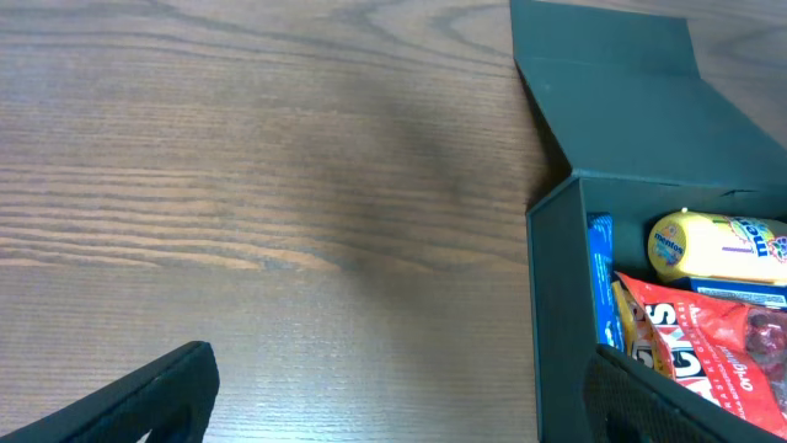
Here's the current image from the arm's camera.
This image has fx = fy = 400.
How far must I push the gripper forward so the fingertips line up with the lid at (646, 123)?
26.1 centimeters in the pointing direction.
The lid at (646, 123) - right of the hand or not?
Yes.
